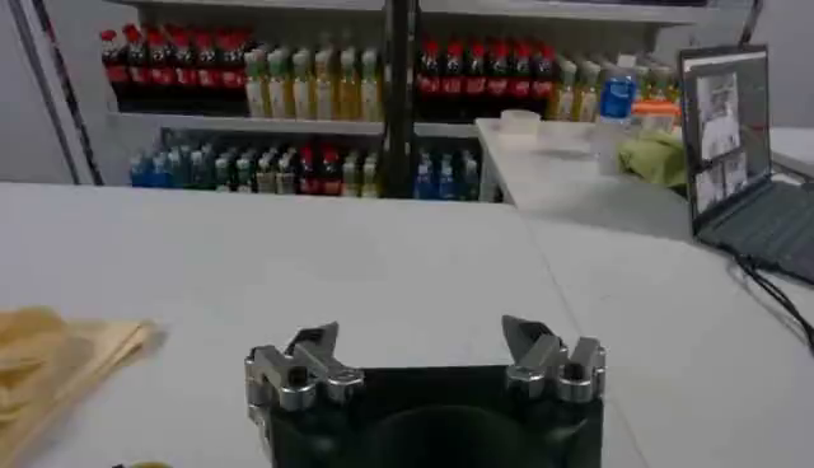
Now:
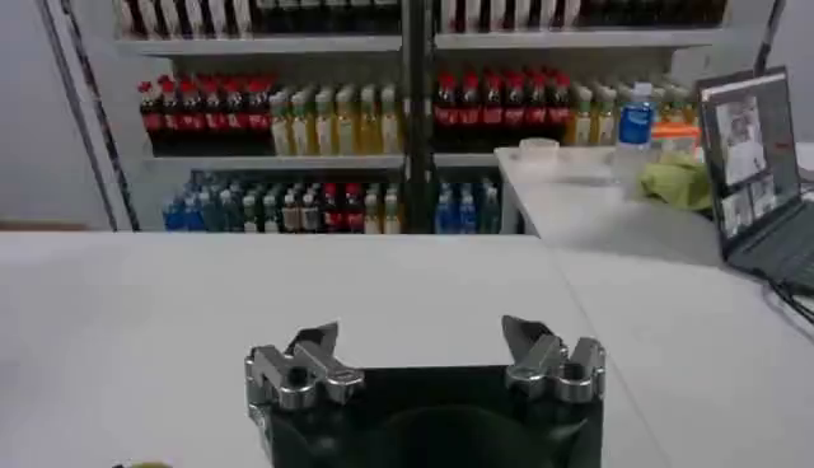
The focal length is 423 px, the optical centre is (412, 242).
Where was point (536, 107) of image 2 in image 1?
[519, 79]
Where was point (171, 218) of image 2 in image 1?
[137, 178]
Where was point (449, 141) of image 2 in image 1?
[430, 111]
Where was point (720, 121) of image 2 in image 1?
[700, 94]
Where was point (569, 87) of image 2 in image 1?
[553, 59]
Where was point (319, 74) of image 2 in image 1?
[298, 33]
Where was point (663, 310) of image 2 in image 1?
[633, 281]
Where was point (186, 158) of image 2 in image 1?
[154, 115]
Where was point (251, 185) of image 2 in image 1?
[223, 147]
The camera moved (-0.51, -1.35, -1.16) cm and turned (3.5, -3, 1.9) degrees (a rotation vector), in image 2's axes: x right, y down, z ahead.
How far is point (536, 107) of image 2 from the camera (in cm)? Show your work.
Match in image 1: (519, 79)
Lens distortion: small
Without the rotation = (519, 79) rotated by (-3.5, 3, -1.9) degrees = (535, 102)
Parallax in y = 102 - 107 = -5 px, too small to triangulate
Estimated depth ≈ 132.9 cm
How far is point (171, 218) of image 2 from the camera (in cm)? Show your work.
Match in image 1: (137, 178)
Lens distortion: small
Without the rotation = (137, 178) rotated by (-3.5, 3, -1.9) degrees = (168, 214)
Parallax in y = 214 - 218 = -4 px, too small to triangulate
Estimated depth ≈ 148.8 cm
